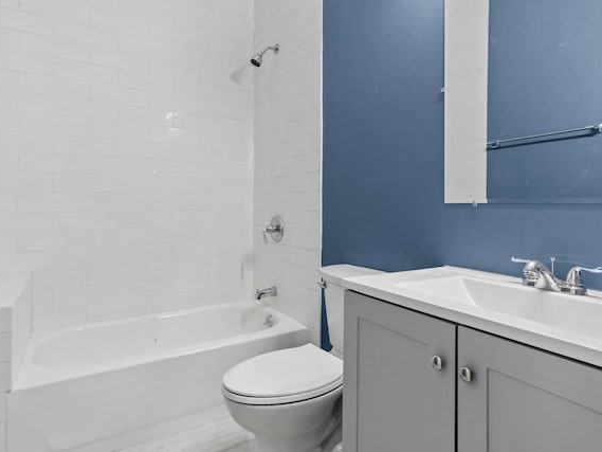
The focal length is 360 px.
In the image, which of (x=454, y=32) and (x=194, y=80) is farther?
(x=194, y=80)

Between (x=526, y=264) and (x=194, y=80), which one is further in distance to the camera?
(x=194, y=80)

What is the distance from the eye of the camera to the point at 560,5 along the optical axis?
106 cm

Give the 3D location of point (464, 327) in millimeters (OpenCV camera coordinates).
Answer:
(344, 213, 760)

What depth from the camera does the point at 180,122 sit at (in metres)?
2.51

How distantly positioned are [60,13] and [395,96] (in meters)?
2.03

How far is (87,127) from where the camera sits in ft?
7.24

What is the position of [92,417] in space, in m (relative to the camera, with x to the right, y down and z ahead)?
(-0.94, 0.87, 1.62)

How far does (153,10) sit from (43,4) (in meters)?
0.62

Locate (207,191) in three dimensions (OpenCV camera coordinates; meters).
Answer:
(-0.68, -0.26, 2.63)

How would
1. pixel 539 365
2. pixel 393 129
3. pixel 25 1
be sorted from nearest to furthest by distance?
pixel 539 365 → pixel 393 129 → pixel 25 1

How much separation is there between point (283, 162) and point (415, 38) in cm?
114

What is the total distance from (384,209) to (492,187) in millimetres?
505

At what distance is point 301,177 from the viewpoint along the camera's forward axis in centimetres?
223

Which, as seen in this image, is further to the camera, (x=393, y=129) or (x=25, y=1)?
(x=25, y=1)

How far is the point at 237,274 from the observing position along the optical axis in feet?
9.03

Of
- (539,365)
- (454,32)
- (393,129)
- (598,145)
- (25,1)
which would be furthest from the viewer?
(25,1)

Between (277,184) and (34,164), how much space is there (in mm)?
1442

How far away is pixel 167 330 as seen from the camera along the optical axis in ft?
7.87

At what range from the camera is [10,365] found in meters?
1.45

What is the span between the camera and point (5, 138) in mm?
1989

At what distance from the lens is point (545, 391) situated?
63 cm

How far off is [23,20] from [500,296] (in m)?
2.73
